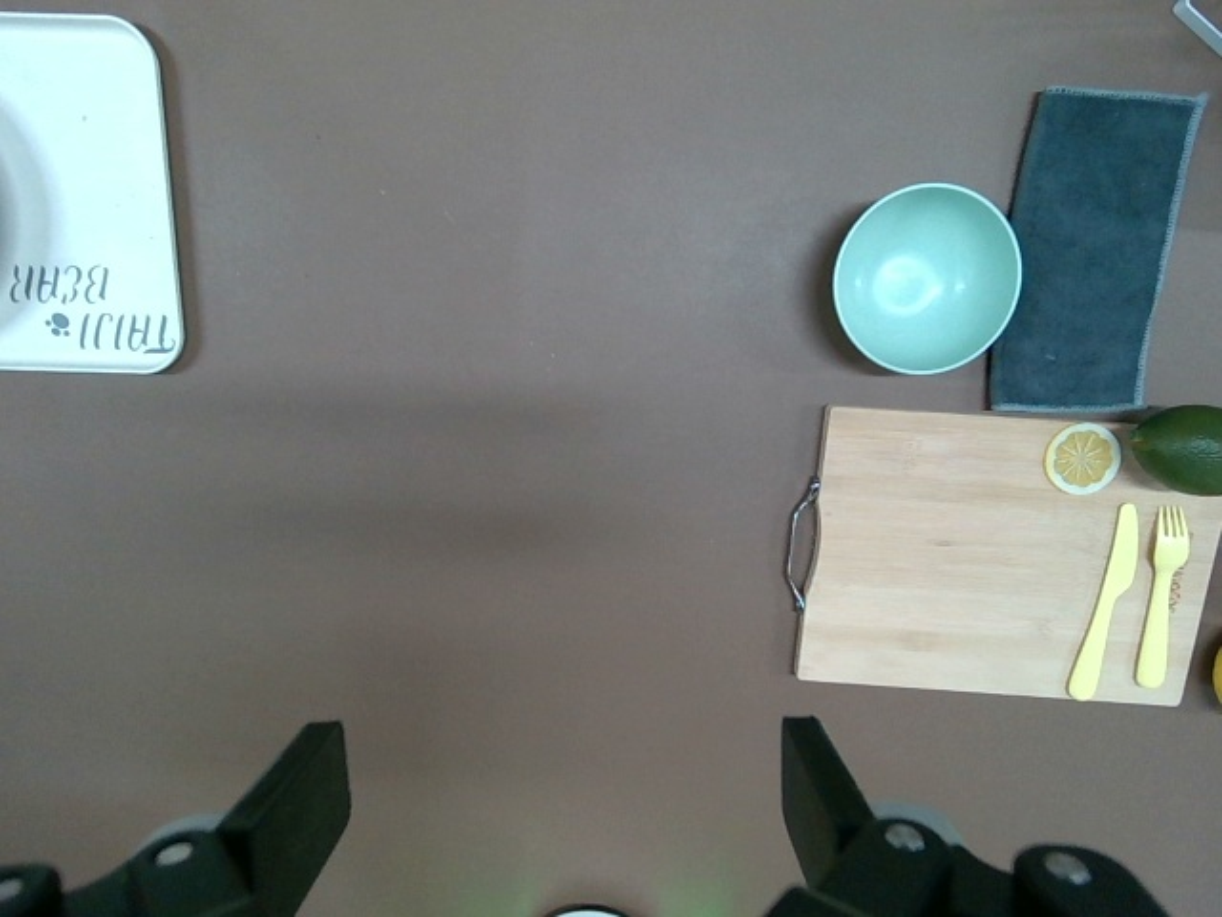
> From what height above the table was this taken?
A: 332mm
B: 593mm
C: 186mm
B
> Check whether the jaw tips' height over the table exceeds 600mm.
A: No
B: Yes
A
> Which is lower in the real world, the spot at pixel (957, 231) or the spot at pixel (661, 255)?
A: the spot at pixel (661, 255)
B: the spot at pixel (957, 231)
A
